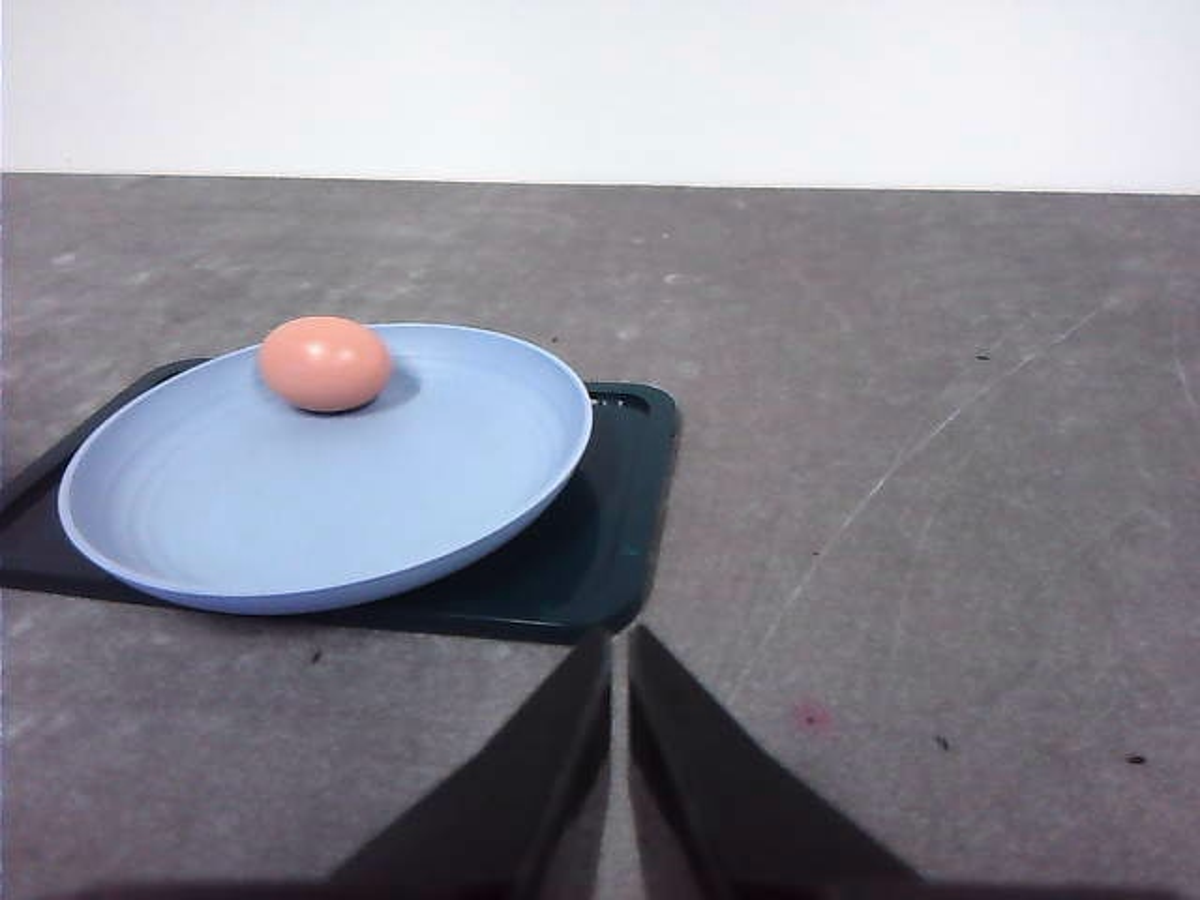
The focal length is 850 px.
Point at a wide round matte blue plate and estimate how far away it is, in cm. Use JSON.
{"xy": [222, 497], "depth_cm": 33.8}
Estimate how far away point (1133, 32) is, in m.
0.599
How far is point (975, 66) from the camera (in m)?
0.625
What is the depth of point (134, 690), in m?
0.268
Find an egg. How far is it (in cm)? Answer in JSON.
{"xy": [327, 364], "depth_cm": 36.7}
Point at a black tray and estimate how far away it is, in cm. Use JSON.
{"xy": [572, 572], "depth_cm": 30.1}
